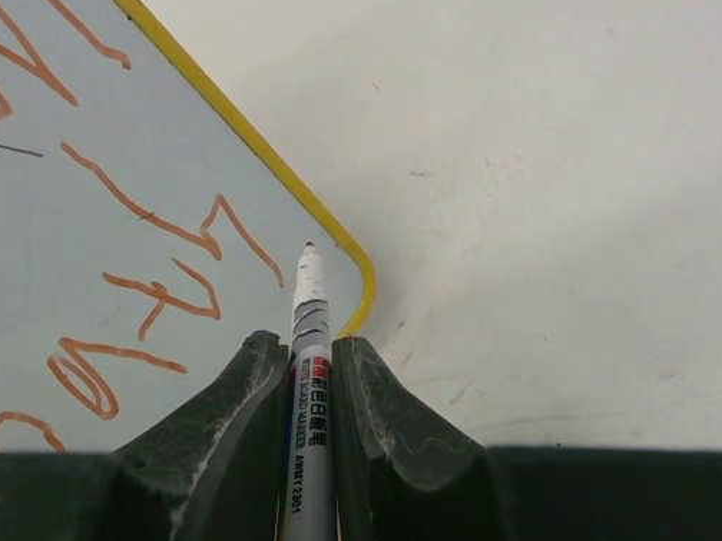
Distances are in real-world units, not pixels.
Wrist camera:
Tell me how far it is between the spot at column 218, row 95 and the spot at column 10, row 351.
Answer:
It comes to 0.095 m.
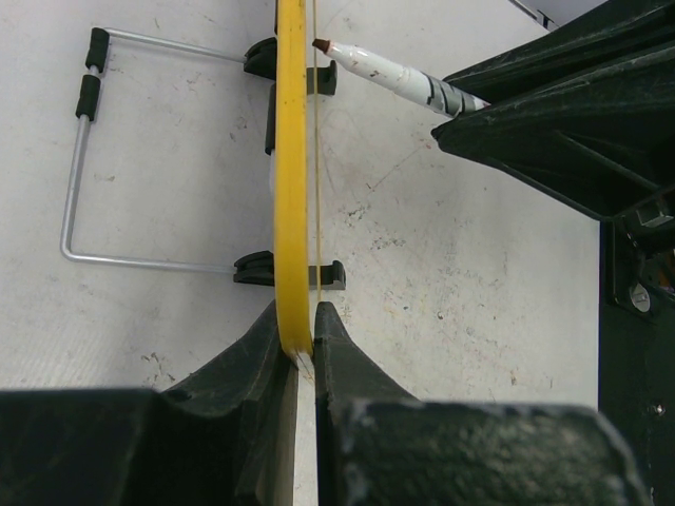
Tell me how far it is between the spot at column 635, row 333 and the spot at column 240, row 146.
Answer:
It comes to 0.408 m.
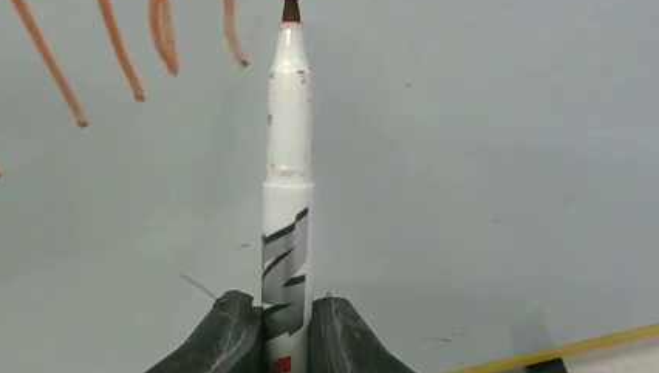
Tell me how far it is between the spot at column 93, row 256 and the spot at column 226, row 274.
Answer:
It comes to 0.036 m.
